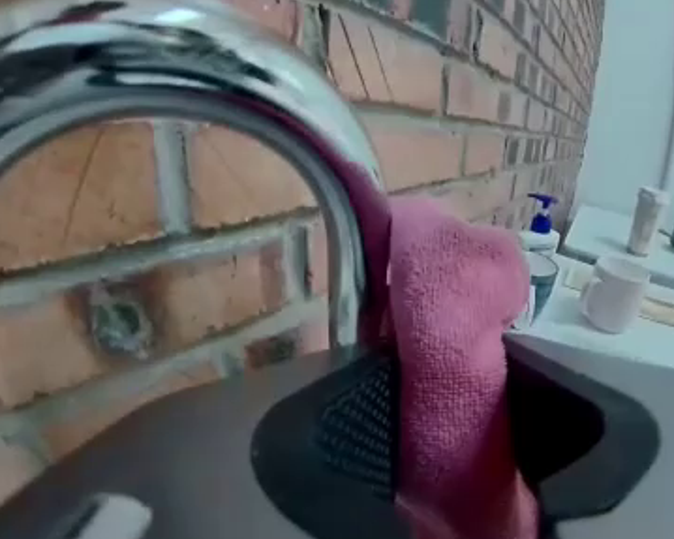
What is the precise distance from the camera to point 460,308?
79 mm

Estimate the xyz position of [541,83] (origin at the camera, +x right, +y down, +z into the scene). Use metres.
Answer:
(0.321, -0.303, 0.314)

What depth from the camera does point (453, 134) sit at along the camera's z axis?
0.227 m

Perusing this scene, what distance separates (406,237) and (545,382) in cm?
6.0

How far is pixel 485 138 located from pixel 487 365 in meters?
0.287

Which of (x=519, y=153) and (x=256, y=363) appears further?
(x=519, y=153)

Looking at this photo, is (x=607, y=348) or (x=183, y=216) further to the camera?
(x=607, y=348)

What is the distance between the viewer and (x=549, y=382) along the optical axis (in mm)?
60

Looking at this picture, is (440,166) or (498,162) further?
(498,162)

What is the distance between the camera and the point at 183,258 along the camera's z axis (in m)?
0.141

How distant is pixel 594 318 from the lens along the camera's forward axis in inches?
11.59

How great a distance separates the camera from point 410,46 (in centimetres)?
15.4

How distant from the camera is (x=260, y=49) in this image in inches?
1.78

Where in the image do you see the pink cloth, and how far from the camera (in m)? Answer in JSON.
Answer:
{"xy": [449, 365], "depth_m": 0.078}

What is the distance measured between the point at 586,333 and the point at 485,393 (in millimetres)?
372

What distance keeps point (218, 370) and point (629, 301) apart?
452mm

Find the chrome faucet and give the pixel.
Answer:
(121,83)

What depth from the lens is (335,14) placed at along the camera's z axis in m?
0.119

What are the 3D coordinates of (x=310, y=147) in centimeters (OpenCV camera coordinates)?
(-0.7, -2.8, 6.4)
